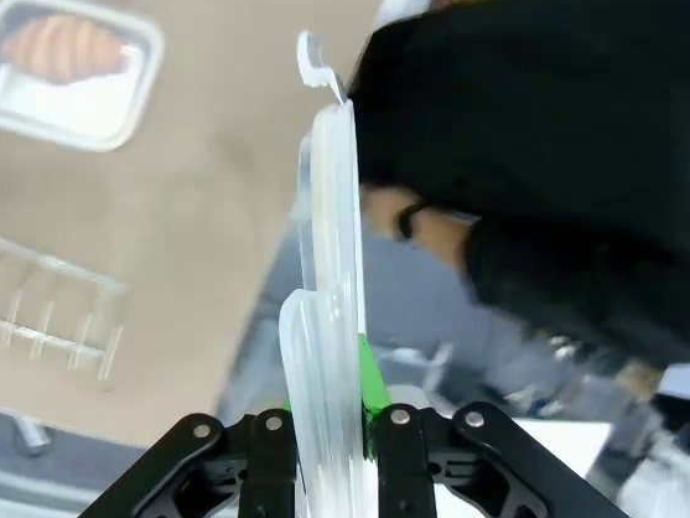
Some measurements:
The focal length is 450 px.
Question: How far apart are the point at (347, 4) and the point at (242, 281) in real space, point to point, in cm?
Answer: 37.7

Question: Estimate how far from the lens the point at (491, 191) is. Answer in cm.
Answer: 50.7

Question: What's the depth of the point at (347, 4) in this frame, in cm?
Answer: 51.3

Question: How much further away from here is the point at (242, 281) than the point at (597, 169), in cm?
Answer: 16.1

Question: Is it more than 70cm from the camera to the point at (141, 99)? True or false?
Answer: false

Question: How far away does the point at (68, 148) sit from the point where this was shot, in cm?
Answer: 40.9

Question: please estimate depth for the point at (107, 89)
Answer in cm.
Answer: 41.2

